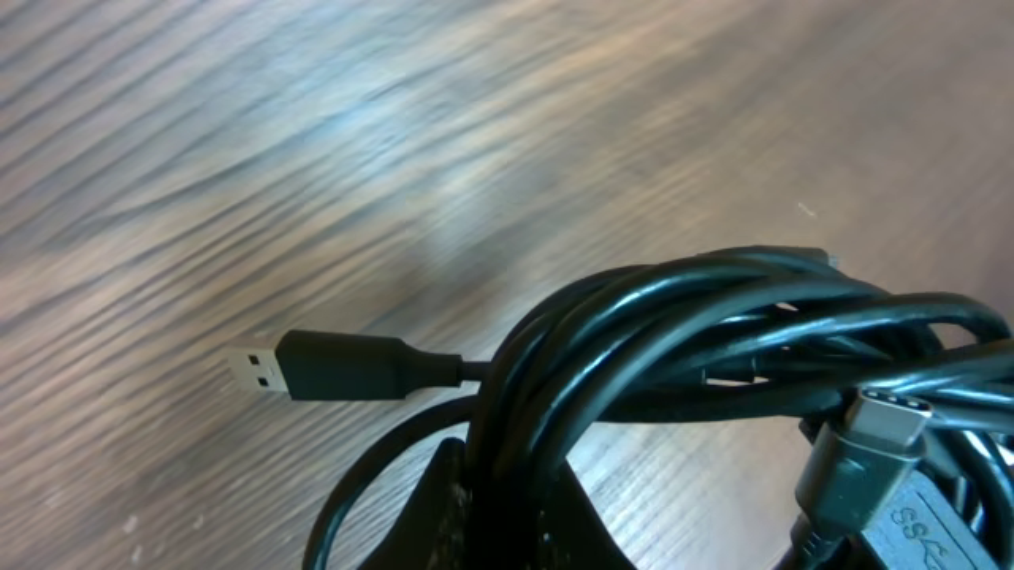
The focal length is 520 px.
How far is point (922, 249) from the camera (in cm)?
25.2
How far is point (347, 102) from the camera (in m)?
0.167
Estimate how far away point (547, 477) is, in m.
0.077
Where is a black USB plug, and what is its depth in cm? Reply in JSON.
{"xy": [322, 366], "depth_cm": 12.5}
